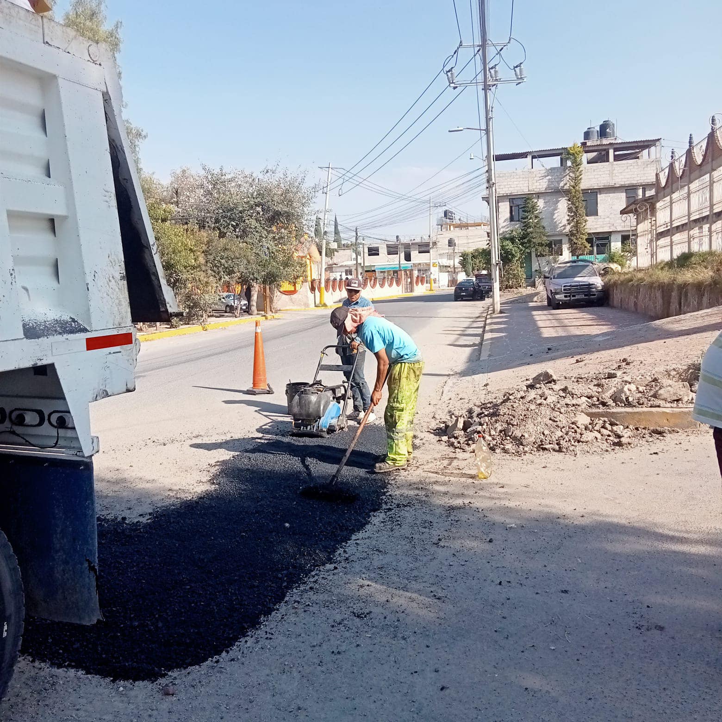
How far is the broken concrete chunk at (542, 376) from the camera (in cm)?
871.9
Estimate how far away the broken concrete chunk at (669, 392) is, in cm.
714.5
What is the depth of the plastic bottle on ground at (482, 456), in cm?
634.0
